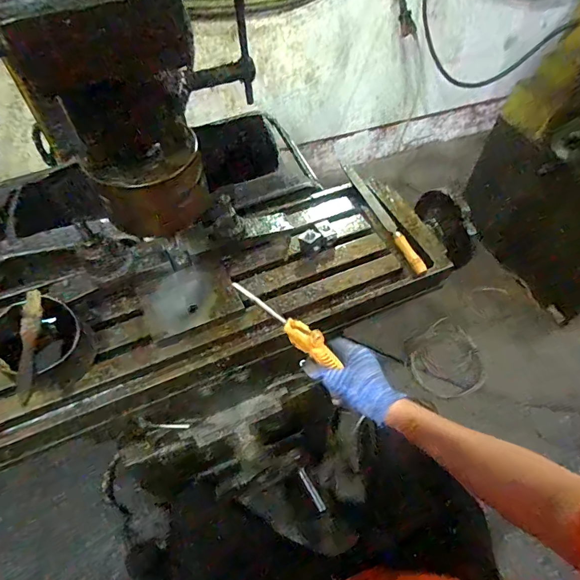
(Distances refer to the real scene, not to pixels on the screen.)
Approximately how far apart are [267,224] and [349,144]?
1594mm

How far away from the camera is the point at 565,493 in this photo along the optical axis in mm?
363

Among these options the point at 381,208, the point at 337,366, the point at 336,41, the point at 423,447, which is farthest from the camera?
the point at 336,41

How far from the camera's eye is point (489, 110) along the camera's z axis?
2.357m

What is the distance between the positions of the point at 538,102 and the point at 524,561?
1545 millimetres

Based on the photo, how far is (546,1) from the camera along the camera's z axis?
190.6cm

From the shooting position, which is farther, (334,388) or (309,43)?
(309,43)

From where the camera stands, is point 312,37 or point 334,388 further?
point 312,37

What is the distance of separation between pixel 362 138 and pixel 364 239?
62.65 inches

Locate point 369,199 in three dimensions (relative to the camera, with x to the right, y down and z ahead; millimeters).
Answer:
(140, -153, 717)

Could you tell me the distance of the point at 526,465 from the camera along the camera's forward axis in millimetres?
389

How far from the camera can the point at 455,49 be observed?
2057mm

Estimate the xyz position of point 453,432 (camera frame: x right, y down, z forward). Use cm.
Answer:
(18.8, 16.5, 43.9)

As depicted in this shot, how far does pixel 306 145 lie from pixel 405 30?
0.604 m

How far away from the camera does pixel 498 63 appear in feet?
7.080

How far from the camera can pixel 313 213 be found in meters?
0.707

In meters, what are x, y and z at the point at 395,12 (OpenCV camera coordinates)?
(0.411, -1.055, 1.659)

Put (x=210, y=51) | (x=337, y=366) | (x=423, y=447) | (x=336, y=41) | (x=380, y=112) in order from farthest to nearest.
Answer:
(x=380, y=112) > (x=336, y=41) > (x=210, y=51) > (x=337, y=366) > (x=423, y=447)

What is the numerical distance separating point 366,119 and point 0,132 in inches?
59.10

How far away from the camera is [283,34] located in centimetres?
162.2

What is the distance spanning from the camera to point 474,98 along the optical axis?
1.989 metres

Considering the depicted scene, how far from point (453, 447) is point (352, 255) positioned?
1.068ft

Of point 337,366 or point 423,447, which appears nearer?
point 423,447
